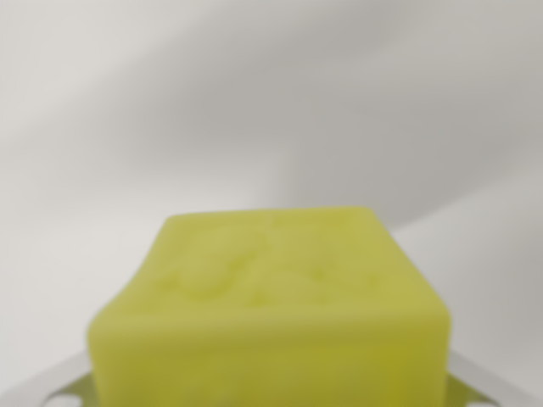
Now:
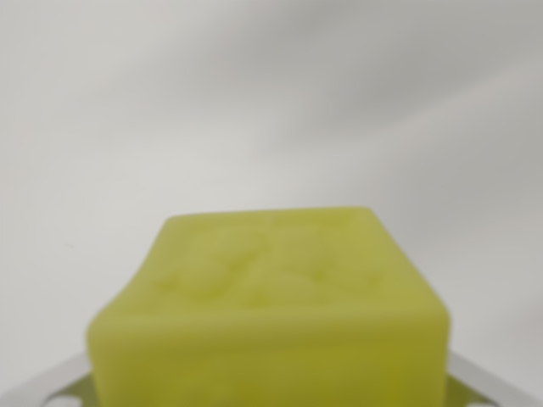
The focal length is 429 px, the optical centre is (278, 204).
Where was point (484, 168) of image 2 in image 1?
out of view
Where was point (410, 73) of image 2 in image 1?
[514, 75]
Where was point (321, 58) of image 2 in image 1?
[353, 47]
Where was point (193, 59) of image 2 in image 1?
[121, 51]
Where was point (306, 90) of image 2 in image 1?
[326, 105]
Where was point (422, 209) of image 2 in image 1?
[521, 305]
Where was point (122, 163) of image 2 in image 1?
[8, 229]
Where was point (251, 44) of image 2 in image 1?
[226, 23]
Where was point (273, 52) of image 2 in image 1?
[267, 38]
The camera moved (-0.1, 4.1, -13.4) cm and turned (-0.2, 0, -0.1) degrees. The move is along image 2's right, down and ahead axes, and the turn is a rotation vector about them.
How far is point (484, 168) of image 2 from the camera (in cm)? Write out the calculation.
Match in image 1: out of view, so can't triangulate
Depth ≈ 31.6 cm
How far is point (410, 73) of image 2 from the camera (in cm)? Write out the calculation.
Match in image 1: (514, 75)
Lens distortion: small
With the camera's turn undone = (514, 75) rotated by (0.2, 0, 0.1) degrees = (514, 74)
Shift in x = 514 − 410 = 104 px
Pixels from centre = 514 − 278 = 236 px
Depth = (focal length × move right − pixels from centre × move ahead) / shift = (429 × (-0.1) − 236 × (-13.4)) / 104 = (-42.9 − (-3162.4)) / 104 = 3119.5 / 104 = 30.0 cm
